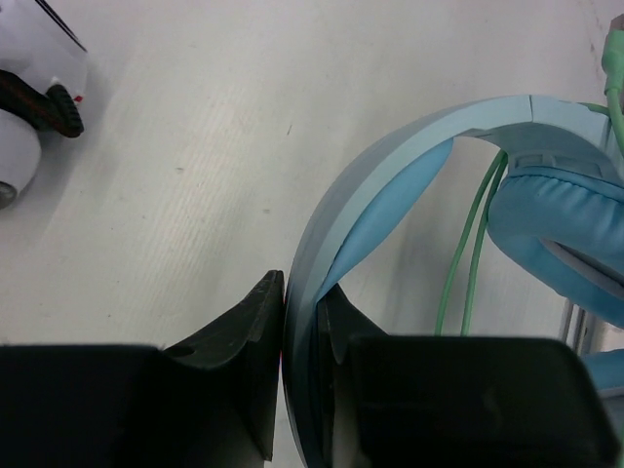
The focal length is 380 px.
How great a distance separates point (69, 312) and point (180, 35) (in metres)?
0.193

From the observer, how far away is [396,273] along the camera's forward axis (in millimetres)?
286

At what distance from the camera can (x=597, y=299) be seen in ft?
0.535

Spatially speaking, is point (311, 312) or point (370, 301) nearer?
point (311, 312)

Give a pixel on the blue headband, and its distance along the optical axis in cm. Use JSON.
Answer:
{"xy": [390, 166], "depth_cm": 11.3}

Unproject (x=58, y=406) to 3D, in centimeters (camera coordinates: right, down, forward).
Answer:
(-2.1, 1.4, 3.1)

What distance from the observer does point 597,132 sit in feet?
0.425

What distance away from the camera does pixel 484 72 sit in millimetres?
322

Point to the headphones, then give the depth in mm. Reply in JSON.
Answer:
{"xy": [302, 322], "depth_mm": 110}

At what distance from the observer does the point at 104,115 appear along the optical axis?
24.0cm

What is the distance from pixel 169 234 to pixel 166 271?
0.94 inches

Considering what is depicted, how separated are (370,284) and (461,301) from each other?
7.9 centimetres

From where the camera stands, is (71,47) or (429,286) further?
(429,286)

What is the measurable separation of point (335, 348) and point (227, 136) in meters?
0.217

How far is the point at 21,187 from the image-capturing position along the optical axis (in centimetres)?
19.2

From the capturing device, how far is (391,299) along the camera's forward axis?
0.929 feet

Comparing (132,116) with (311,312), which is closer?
(311,312)

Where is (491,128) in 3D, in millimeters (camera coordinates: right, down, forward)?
(56, -35, 120)

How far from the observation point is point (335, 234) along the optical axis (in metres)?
0.110
